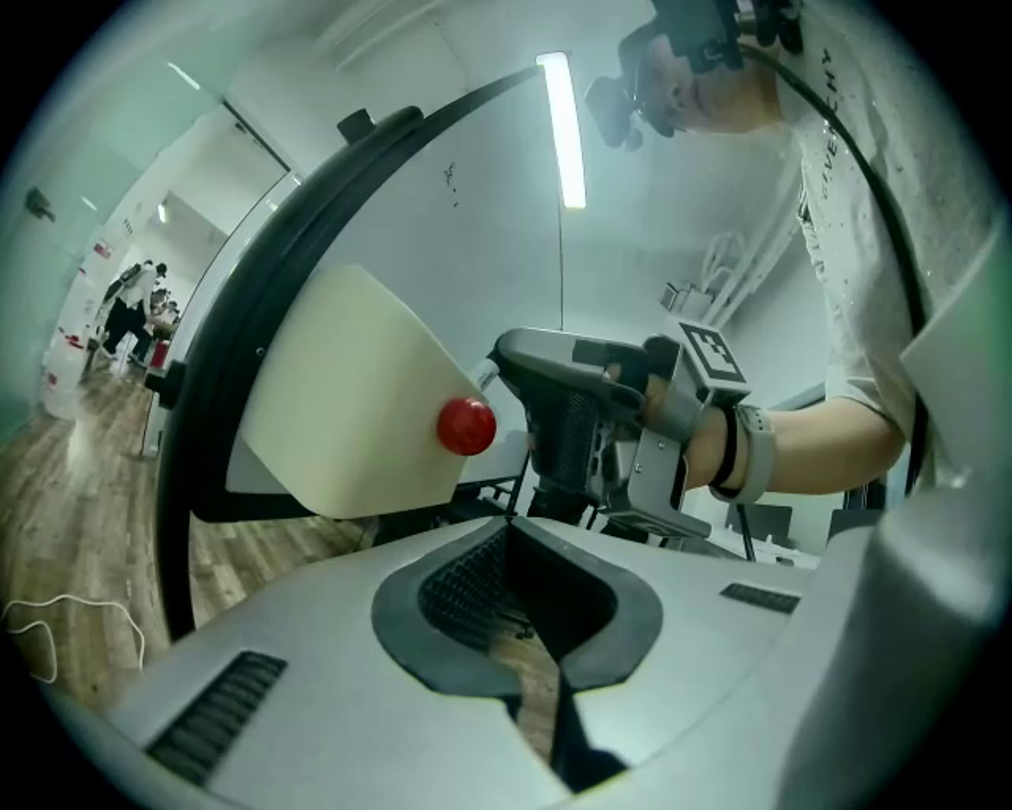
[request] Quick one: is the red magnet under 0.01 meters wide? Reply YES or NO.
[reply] NO
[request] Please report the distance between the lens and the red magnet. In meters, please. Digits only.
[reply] 0.118
